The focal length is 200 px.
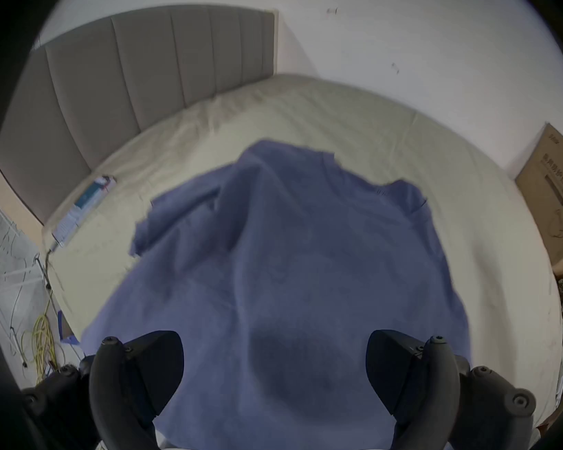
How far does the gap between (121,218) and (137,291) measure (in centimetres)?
12.9

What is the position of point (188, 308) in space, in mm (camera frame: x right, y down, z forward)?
(-80, 71, 145)

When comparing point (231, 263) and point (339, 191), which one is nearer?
point (231, 263)

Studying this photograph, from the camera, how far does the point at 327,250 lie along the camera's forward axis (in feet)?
0.633

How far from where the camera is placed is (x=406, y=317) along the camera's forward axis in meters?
0.150

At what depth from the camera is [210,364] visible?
0.116 m

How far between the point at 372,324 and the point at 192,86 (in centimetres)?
68.2

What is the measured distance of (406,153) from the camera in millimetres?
354

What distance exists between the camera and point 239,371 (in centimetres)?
11.6

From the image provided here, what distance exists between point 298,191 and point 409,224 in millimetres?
152

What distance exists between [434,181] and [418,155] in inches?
3.67

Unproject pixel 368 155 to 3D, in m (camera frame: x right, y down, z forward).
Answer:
(0.160, -0.131, 0.323)

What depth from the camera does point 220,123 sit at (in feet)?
1.224

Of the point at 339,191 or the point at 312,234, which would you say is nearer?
the point at 312,234

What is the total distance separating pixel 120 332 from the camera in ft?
0.381

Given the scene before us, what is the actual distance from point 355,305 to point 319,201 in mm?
126

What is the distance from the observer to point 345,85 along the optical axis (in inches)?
29.27

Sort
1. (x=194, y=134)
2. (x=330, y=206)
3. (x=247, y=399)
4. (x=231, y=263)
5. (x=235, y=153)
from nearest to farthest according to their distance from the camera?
(x=247, y=399), (x=231, y=263), (x=330, y=206), (x=235, y=153), (x=194, y=134)

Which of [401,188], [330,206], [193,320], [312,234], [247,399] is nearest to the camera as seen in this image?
[247,399]

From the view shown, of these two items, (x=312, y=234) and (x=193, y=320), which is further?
(x=312, y=234)

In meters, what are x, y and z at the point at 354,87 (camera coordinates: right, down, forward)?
(0.350, -0.659, 0.744)

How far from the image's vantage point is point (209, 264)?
172mm

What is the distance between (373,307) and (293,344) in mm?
81
